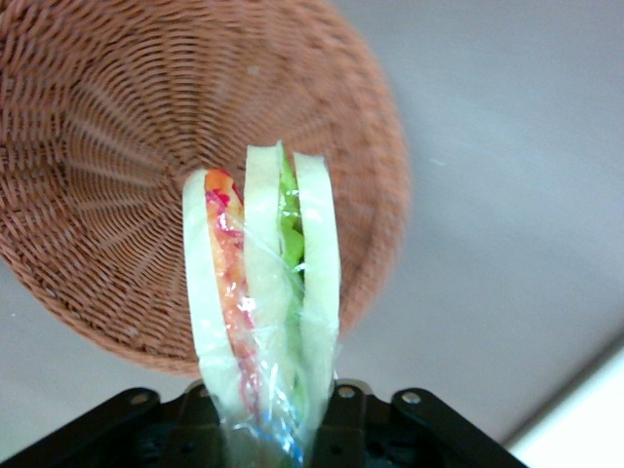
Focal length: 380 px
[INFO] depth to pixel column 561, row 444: 366 millimetres.
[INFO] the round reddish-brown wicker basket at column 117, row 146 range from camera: 277 millimetres.
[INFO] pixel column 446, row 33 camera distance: 248 millimetres.
